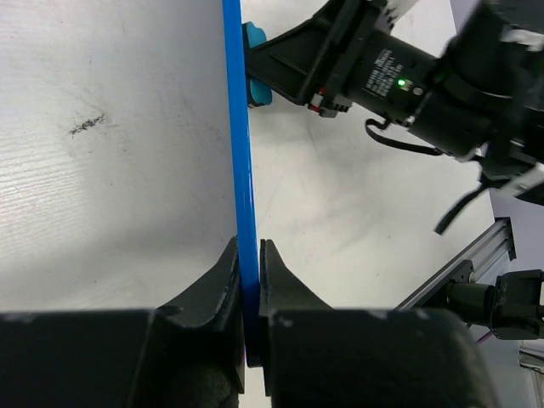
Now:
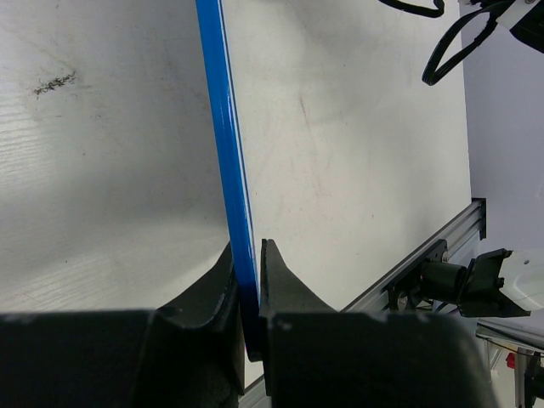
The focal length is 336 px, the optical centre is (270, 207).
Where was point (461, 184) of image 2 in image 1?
[481, 204]
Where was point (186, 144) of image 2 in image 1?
[202, 173]
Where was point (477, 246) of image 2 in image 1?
[507, 267]
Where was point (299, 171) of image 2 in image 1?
[311, 194]
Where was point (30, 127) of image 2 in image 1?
[66, 162]
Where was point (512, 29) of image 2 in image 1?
moved
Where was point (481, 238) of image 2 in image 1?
[511, 259]
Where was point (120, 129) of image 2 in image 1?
[142, 161]
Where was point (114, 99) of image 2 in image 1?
[137, 135]
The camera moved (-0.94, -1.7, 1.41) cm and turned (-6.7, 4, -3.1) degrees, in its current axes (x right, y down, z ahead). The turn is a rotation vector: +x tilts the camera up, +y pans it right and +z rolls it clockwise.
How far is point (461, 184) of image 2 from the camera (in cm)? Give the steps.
In image 1: (481, 204)
Lens distortion: small
With the camera's turn undone = (481, 204) rotated by (6.7, -4, 3.1) degrees = (452, 176)
Disparity in x = 452 - 461 = -9 px, too small to triangulate
Estimated depth: about 66.1 cm
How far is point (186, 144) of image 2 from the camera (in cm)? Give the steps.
In image 1: (202, 173)
Lens distortion: small
With the camera's turn undone = (202, 173) rotated by (6.7, -4, 3.1) degrees = (179, 127)
Disparity in y = 127 - 144 = -17 px
Pixels from centre = 127 - 207 = -80 px
Depth = (focal length * move down - pixels from centre * move ahead) / disparity = (336 * (-1.7) - (-80) * 1.41) / (-17) = (-571.2 - (-112.8)) / (-17) = -458.4 / (-17) = 27.0 cm
